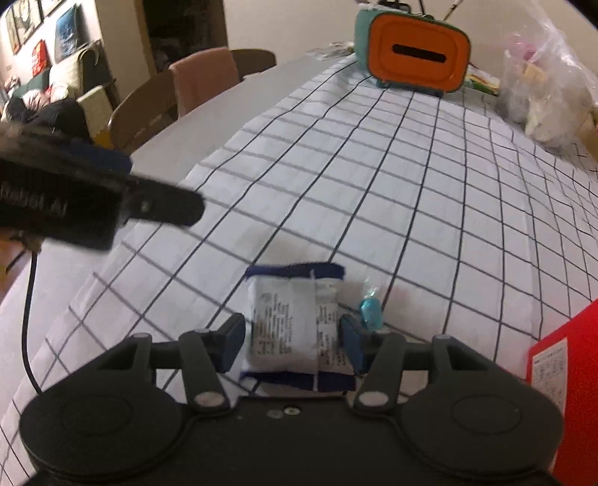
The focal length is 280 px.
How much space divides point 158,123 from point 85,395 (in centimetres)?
58.5

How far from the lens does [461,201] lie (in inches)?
9.37

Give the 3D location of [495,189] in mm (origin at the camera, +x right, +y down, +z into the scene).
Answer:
(230, -74, 251)

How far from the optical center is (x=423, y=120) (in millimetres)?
335

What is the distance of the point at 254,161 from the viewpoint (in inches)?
10.74

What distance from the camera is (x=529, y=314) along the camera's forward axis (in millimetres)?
165

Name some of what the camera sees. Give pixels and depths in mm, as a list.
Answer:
- small teal-wrapped sweet (371,309): 164 mm

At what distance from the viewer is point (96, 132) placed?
122.2 cm

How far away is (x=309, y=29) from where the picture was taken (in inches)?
27.93

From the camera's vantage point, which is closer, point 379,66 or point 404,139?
point 404,139

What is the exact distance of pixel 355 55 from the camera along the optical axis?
48.4 centimetres

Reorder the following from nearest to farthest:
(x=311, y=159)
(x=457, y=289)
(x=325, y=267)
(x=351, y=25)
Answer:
1. (x=325, y=267)
2. (x=457, y=289)
3. (x=311, y=159)
4. (x=351, y=25)

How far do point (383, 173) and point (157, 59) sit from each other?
10.876ft

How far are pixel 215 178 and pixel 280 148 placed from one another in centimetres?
7.9

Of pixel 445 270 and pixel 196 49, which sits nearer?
pixel 445 270

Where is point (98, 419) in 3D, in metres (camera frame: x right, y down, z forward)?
(-0.042, 0.035, 0.040)

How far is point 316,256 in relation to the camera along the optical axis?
0.666 feet

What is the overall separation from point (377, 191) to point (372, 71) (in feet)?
0.93
